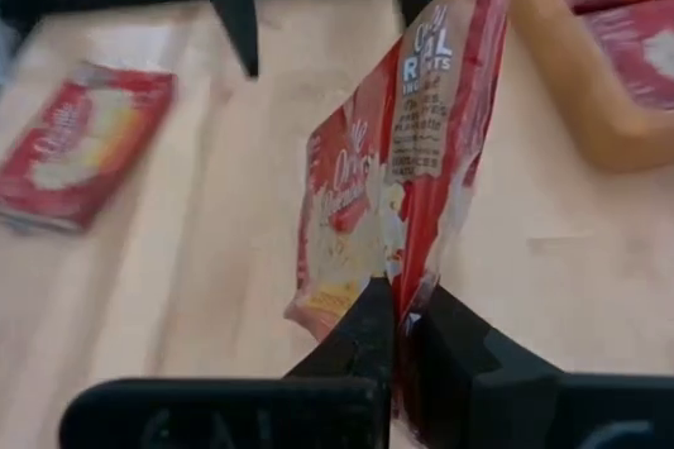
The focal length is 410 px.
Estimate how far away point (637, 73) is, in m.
0.241
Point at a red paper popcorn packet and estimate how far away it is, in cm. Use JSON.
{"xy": [80, 146], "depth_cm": 32.2}
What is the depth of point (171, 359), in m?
0.245
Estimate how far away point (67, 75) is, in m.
0.391
